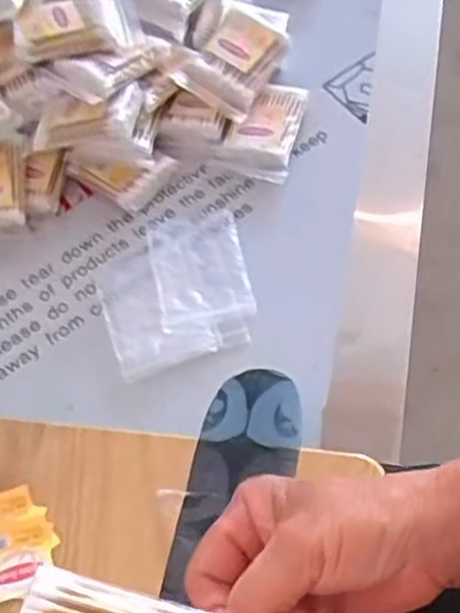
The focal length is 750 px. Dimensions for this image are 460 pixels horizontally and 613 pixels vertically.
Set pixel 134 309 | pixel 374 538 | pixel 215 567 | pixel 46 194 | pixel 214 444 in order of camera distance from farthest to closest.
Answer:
pixel 46 194, pixel 134 309, pixel 214 444, pixel 215 567, pixel 374 538

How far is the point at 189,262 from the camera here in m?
0.58

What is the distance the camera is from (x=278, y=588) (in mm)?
261

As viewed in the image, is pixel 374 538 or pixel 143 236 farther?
pixel 143 236

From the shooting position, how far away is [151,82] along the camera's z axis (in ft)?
2.04

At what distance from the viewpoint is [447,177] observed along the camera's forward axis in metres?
1.15

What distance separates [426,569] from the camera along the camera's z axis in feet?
0.90

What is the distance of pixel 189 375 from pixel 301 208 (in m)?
0.17

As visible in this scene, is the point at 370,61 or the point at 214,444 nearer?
the point at 214,444

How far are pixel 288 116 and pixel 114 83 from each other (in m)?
0.13

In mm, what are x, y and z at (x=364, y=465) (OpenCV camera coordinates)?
(76, 90, 410)

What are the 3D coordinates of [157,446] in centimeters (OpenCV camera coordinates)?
(-4.3, 8.4, 44.2)

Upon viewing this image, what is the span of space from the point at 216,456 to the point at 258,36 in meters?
0.36

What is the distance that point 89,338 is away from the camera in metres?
0.56

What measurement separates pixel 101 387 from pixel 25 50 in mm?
254

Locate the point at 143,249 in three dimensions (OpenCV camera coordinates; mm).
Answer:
(-63, -40, 589)

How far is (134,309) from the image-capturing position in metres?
0.56

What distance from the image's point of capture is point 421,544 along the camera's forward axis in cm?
27.0

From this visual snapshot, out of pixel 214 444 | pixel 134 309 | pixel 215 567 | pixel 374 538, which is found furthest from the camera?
pixel 134 309

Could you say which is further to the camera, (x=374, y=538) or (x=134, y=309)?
(x=134, y=309)

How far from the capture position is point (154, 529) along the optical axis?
41.0 centimetres

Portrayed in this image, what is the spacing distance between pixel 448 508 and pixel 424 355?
29.68 inches

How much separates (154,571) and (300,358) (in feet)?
0.65
